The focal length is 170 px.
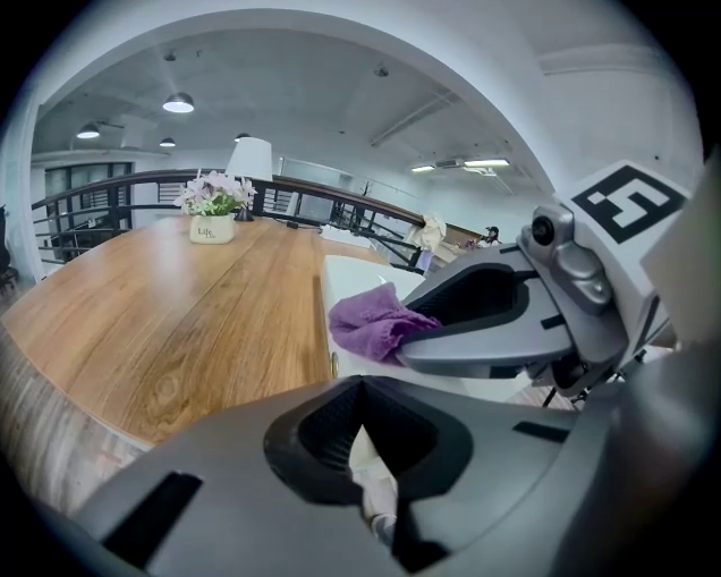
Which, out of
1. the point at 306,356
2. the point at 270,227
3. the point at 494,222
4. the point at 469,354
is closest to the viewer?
the point at 469,354

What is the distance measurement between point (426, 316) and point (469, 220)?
211.72 inches

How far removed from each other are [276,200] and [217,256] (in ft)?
16.676

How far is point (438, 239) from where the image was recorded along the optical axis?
1227mm

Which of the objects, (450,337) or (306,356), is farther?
(306,356)

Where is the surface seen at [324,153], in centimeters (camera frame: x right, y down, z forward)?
(-105.2, -401.1, 427.0)

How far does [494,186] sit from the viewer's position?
330.0 centimetres

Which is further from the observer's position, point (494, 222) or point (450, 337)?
point (494, 222)

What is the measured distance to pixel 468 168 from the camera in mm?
3144

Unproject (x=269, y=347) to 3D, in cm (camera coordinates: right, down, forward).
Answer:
(-11.0, 7.1, 18.5)

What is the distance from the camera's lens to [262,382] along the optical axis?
0.477ft

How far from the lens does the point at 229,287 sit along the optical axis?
253 mm

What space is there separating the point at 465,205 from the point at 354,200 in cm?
483.7

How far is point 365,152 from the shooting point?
445.7 cm

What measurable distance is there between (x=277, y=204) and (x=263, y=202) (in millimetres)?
4338

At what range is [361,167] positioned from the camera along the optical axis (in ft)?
15.396

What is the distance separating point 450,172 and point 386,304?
6.153 meters

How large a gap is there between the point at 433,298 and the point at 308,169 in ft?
19.446

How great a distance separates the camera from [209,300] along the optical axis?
21.0 centimetres

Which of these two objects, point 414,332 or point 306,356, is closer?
point 414,332

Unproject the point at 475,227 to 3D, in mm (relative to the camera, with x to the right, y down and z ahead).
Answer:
(3121, -1675, 4013)

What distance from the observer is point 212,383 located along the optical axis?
0.398ft

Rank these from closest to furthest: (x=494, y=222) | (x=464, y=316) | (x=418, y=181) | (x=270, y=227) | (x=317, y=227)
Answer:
1. (x=464, y=316)
2. (x=270, y=227)
3. (x=317, y=227)
4. (x=494, y=222)
5. (x=418, y=181)
